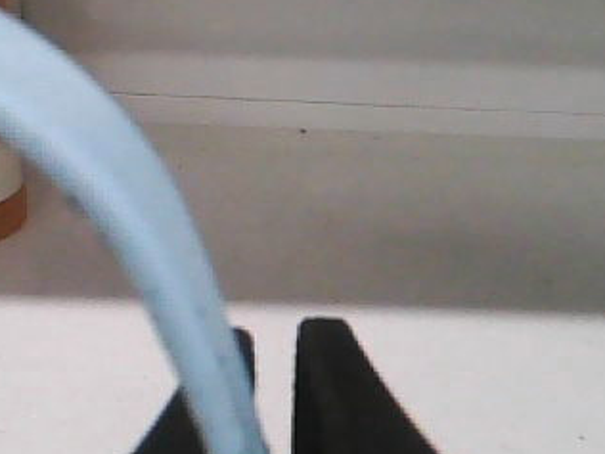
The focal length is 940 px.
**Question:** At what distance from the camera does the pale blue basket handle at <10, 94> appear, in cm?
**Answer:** approximately 8 centimetres

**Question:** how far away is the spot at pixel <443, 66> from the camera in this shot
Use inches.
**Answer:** approximately 25 inches

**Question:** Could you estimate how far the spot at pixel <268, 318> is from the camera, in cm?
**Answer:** approximately 47 centimetres

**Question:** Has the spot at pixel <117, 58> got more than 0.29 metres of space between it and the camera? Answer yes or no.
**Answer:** yes

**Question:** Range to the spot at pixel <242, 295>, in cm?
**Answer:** approximately 49 centimetres

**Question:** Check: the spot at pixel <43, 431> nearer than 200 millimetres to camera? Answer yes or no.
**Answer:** no

